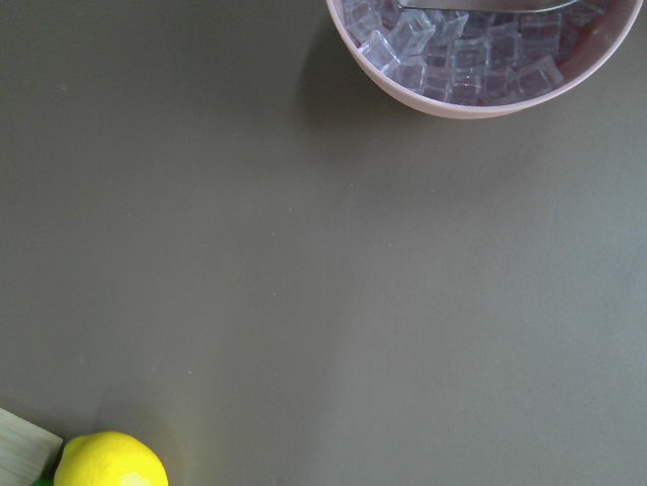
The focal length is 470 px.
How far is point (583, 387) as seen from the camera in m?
0.36

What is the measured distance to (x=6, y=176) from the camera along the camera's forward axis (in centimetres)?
40.2

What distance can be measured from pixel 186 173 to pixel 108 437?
21.5 centimetres

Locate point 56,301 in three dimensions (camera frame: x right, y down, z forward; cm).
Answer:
(-22.8, 5.1, 39.5)

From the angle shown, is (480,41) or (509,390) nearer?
(480,41)

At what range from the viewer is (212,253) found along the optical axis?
0.39m

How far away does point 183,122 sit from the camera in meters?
0.39

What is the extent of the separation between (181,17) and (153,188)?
0.15m

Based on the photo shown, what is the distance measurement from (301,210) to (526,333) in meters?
0.20

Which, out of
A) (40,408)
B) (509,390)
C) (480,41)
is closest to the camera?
(480,41)

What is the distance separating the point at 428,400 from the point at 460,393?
0.086 feet

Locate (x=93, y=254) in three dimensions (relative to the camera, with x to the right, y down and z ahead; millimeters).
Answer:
(-195, 11, 395)

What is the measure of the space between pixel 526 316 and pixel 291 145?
9.19 inches

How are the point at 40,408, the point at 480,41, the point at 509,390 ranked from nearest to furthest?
the point at 480,41 < the point at 509,390 < the point at 40,408

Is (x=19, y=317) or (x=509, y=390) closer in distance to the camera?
(x=509, y=390)

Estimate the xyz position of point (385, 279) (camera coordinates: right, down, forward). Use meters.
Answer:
(0.049, 0.031, 0.378)

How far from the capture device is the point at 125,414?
0.39 m

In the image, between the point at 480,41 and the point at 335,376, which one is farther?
the point at 335,376

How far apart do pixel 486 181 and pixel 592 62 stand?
11.3 cm

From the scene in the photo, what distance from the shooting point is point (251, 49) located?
39.3 centimetres

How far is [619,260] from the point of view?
0.37m

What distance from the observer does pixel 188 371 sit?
1.266 feet

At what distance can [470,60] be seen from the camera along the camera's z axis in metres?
0.34
